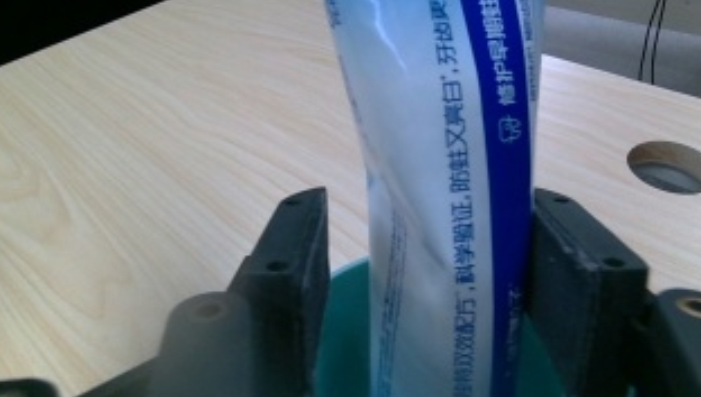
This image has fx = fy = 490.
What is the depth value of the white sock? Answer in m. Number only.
White sock not visible.
Locate a tube and estimate the distance from the camera (m).
(443,153), 0.076 metres
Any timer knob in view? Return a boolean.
False
What's the depth to pixel (88,348)? Answer in m. Number only.
0.242
